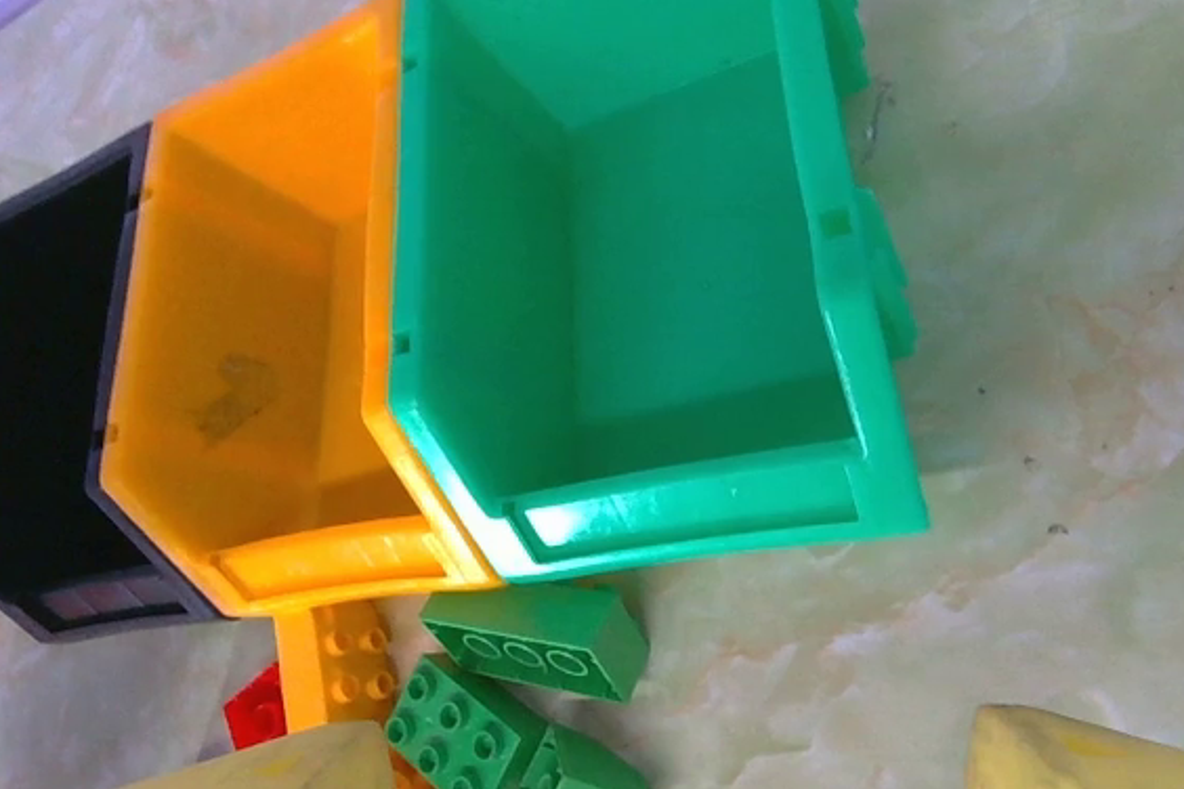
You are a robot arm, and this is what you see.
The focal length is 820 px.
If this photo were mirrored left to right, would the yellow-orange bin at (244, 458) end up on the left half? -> No.
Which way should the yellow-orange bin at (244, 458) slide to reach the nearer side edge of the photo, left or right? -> Left.
